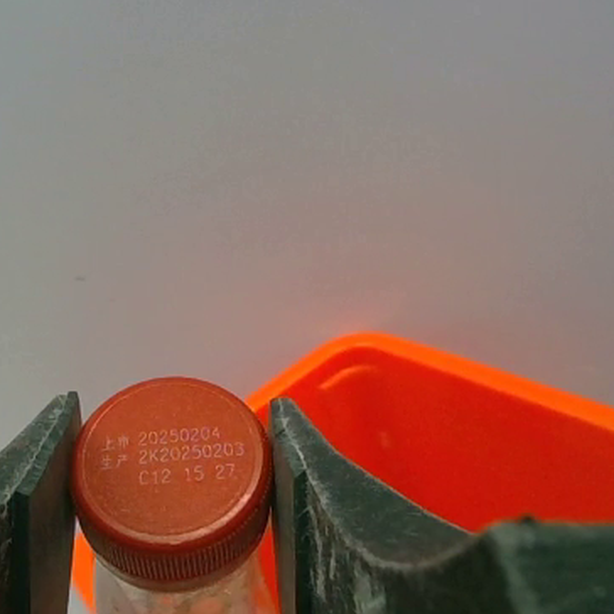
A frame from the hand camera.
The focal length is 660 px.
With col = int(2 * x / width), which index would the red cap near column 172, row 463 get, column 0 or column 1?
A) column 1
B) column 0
B)
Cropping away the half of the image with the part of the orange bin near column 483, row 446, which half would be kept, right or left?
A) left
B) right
A)
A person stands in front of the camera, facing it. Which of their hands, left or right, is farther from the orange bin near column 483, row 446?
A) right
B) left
A)
